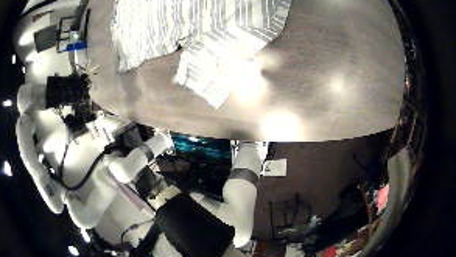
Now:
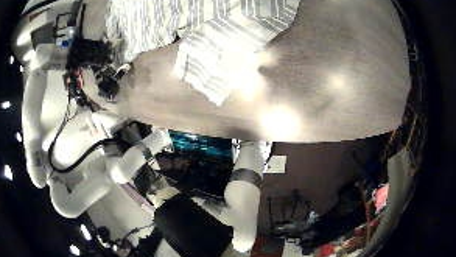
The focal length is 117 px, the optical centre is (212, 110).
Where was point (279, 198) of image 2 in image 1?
[280, 202]
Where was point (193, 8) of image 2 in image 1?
[194, 20]
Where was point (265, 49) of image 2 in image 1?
[258, 56]
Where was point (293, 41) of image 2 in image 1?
[285, 47]
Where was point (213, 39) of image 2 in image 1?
[212, 49]
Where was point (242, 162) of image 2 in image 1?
[240, 162]
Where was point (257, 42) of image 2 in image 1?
[250, 50]
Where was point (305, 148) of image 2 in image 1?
[305, 152]
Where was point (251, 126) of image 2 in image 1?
[249, 128]
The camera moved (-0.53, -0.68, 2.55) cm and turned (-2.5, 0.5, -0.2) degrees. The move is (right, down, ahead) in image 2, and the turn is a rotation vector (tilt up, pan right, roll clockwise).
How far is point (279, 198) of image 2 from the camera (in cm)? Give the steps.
Same point in image 1: (280, 202)
Lens distortion: too large to triangulate
Depth by eye ≈ 140.6 cm
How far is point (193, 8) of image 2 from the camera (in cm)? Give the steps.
Same point in image 1: (194, 20)
Lens distortion: too large to triangulate
Depth by eye ≈ 20.7 cm
